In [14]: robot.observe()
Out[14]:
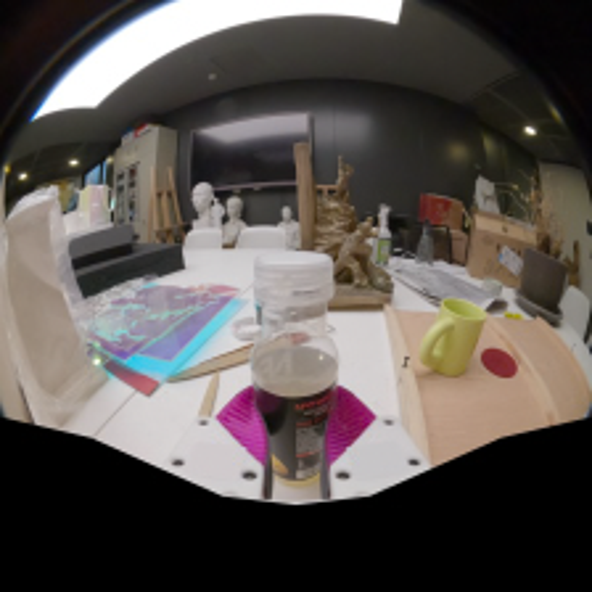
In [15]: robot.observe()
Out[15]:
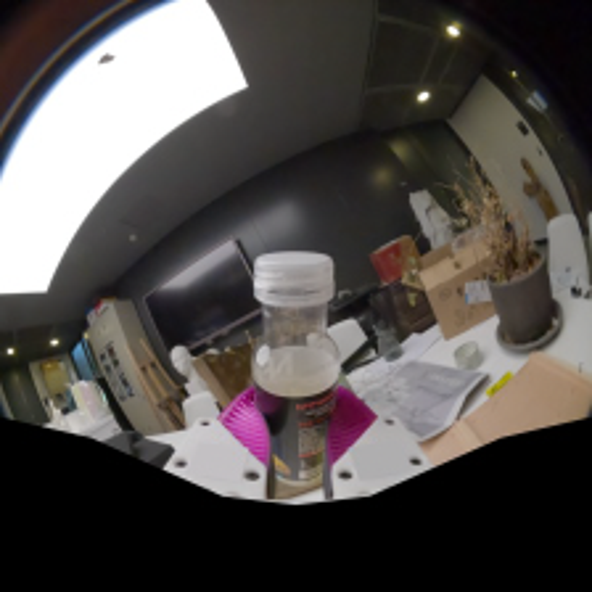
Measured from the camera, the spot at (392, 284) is 1.96 m away.
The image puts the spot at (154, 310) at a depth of 2.58 m.
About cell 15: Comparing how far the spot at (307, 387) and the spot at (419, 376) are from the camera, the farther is the spot at (419, 376).
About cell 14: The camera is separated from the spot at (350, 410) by 0.11 m.
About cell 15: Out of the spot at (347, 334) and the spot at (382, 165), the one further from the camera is the spot at (382, 165).
